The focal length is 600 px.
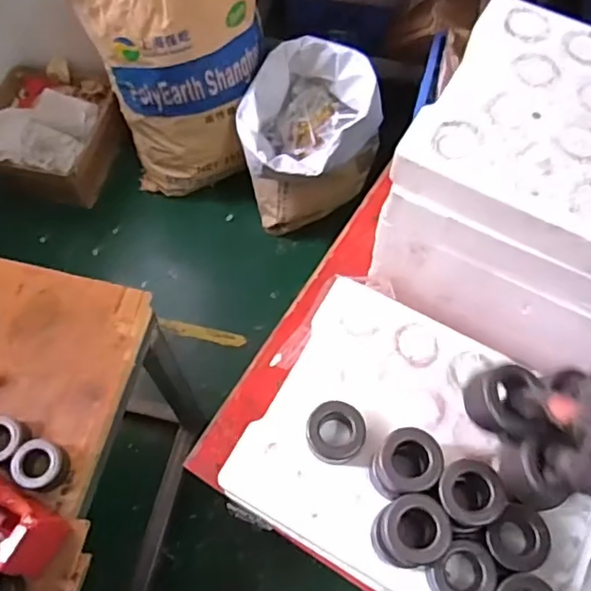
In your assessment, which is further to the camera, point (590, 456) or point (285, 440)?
point (285, 440)

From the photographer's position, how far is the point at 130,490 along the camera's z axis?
4.450 ft

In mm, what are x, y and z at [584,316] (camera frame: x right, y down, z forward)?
(305, 22, 632)

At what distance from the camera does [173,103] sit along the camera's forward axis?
1412mm

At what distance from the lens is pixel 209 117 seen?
145.5 centimetres

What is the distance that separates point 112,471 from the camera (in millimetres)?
1365

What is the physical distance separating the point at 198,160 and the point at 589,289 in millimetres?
1159

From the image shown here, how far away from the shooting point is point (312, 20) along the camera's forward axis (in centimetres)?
189.4

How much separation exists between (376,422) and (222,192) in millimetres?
1148

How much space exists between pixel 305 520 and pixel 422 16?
1.31 metres

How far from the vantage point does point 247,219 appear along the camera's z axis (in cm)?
165.1

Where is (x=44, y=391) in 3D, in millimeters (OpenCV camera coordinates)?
(-342, 130, 819)

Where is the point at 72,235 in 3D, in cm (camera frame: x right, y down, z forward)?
(-60.4, -16.2, 162.9)

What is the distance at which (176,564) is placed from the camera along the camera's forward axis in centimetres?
129.6

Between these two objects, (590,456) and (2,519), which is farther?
(2,519)

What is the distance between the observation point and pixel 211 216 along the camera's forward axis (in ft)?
5.56

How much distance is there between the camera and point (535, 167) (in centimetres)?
58.5

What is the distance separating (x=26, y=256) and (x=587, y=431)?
147.3 centimetres

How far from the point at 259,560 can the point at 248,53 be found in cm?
113.5

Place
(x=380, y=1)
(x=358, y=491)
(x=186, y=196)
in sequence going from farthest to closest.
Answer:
(x=380, y=1) → (x=186, y=196) → (x=358, y=491)

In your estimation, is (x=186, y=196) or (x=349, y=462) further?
(x=186, y=196)

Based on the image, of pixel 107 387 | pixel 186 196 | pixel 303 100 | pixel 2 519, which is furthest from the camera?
pixel 186 196

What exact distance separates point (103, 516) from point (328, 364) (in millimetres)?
901
